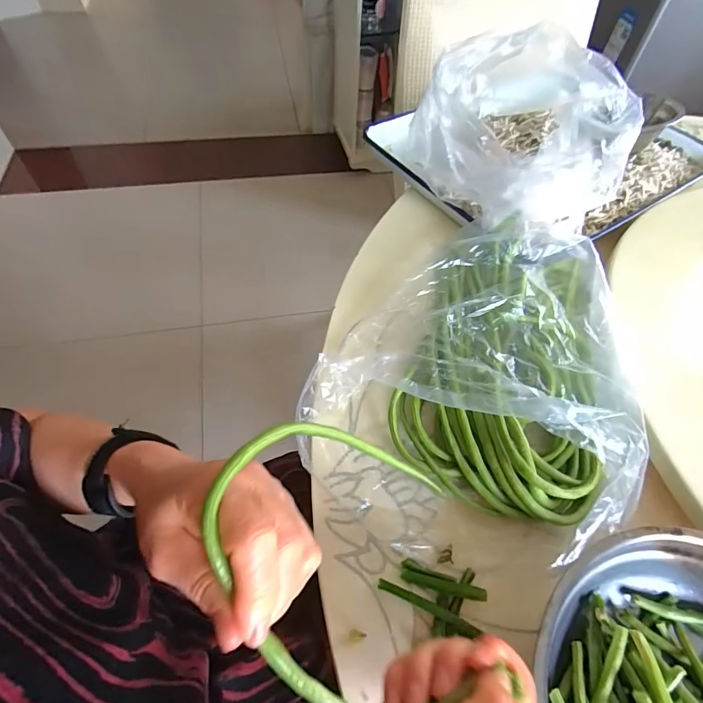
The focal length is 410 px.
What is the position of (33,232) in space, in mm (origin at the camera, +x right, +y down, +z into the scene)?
(-1154, -428, 1575)

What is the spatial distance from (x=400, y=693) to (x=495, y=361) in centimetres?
25.4

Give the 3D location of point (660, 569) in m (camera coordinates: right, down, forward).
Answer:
(0.228, 0.161, 0.288)

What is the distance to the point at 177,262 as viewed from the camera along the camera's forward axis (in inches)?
66.78

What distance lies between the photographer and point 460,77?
49.0cm

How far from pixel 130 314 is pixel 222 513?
1.575 m

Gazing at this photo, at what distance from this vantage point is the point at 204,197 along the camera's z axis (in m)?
1.631

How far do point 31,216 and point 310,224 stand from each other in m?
1.003

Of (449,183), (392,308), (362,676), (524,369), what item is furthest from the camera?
(449,183)

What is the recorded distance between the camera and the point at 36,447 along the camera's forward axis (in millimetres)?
329

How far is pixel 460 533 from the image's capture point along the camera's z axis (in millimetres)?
324

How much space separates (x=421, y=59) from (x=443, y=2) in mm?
118

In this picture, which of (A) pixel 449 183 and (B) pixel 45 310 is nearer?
(A) pixel 449 183

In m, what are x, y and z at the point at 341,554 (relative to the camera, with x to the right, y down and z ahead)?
(-0.007, 0.159, 0.315)

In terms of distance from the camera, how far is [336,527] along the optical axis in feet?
1.073

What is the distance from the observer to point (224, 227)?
1.636 m

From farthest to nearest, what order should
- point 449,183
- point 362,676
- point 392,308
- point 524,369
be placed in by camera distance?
point 449,183 > point 392,308 > point 524,369 > point 362,676

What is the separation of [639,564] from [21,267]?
1.951 metres

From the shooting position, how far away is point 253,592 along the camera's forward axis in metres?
0.171

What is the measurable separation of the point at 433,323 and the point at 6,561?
1.162 ft

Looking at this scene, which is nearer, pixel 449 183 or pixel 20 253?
pixel 449 183

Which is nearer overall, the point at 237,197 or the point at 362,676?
the point at 362,676

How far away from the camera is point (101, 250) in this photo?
1.655m
